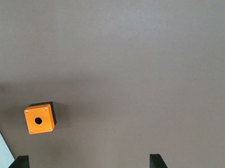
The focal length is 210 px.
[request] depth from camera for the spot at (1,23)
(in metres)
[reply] 0.598 metres from the camera.
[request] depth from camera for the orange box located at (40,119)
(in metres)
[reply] 0.615 metres from the camera.
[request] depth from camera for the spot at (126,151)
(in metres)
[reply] 0.708 metres from the camera.
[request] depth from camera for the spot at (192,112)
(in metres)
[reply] 0.690 metres from the camera.
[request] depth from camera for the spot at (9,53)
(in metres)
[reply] 0.618 metres from the camera.
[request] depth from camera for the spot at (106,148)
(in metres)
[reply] 0.702 metres from the camera.
